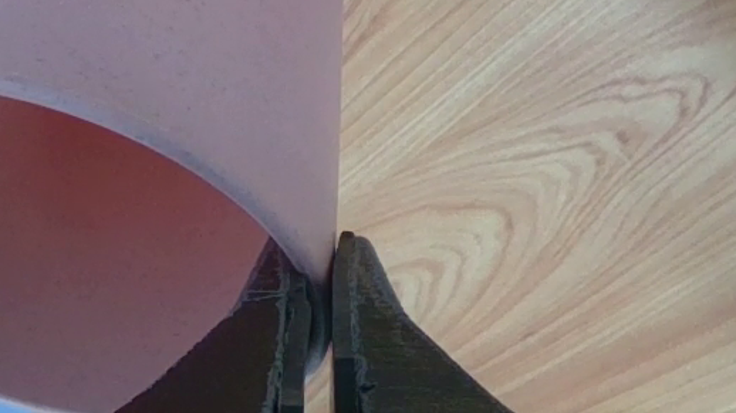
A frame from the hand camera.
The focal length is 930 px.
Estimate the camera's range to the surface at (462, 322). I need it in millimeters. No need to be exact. 315mm
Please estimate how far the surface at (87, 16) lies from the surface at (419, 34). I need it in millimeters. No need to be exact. 156mm
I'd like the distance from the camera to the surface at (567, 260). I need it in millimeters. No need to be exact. 290mm
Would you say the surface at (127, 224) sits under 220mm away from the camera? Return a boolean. true
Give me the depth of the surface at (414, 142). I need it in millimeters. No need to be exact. 279mm
